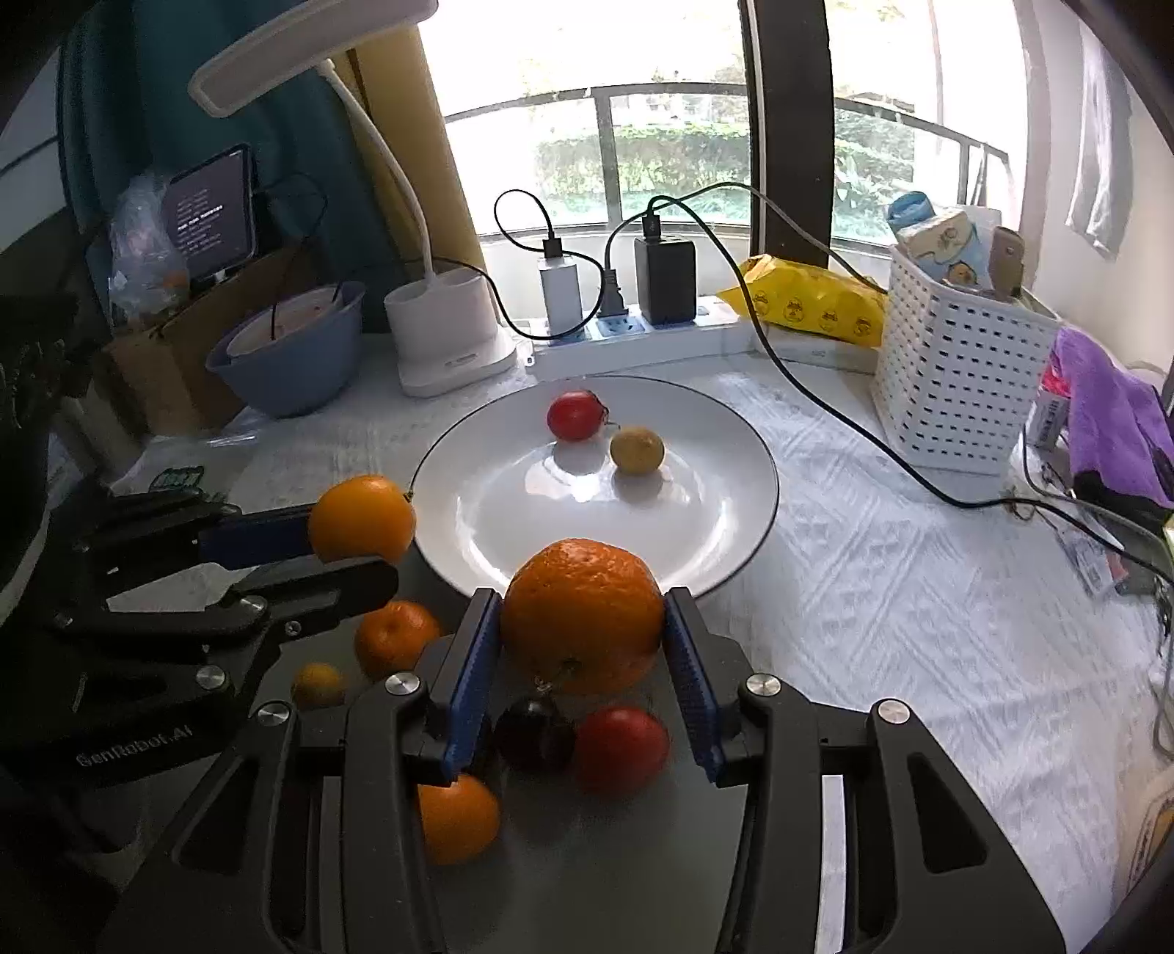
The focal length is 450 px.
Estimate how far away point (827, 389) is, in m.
0.290
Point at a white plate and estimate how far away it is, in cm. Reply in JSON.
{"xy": [499, 488], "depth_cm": 24.5}
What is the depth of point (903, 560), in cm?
18.0
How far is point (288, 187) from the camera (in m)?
0.370
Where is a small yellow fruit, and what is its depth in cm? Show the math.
Position in the image: (637, 452)
Opposite edges: (610, 450), (664, 450)
Span in the image = 664 − 610 = 54 px
True span ≈ 2.8 cm
Distance from the camera = focal length × true span / span in the image = 450 × 2.8 / 54 = 23.3 cm
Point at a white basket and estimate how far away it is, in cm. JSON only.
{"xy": [960, 365], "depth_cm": 17.3}
